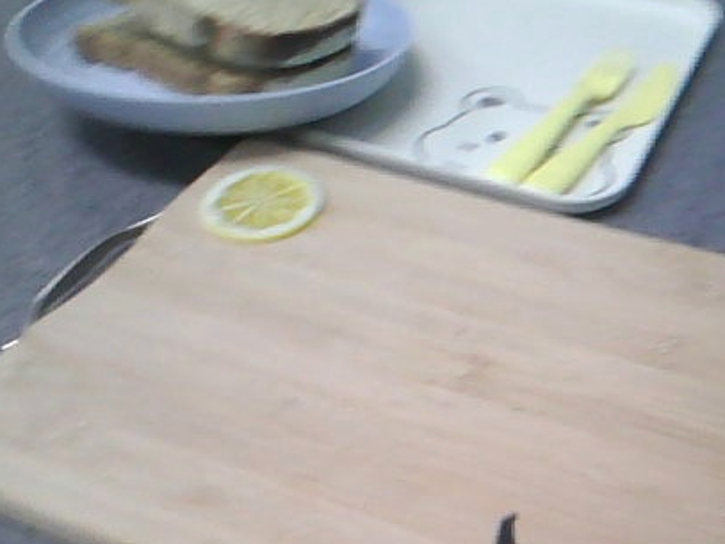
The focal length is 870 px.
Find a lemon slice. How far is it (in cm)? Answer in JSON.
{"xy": [260, 204], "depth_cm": 43.6}
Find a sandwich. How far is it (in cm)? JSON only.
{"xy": [198, 36], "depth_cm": 46.5}
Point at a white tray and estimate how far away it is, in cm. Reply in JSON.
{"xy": [503, 49], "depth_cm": 59.2}
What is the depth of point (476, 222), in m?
0.44
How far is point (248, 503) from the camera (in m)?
0.32
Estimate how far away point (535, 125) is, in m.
0.52
